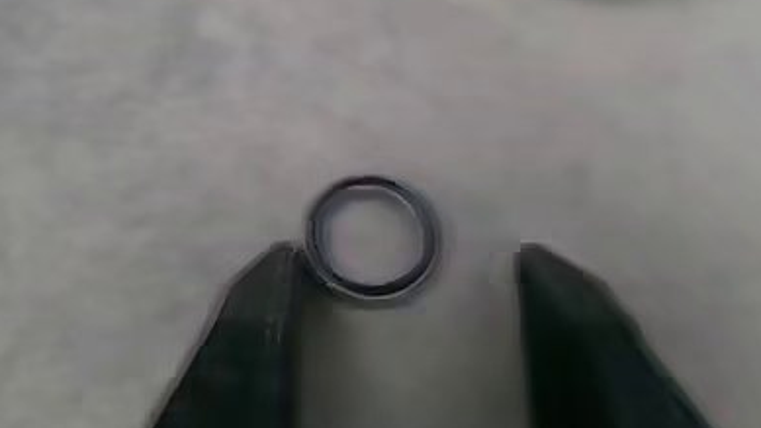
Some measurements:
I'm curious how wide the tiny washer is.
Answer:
about 1.9 cm
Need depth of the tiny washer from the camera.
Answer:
about 11.4 cm
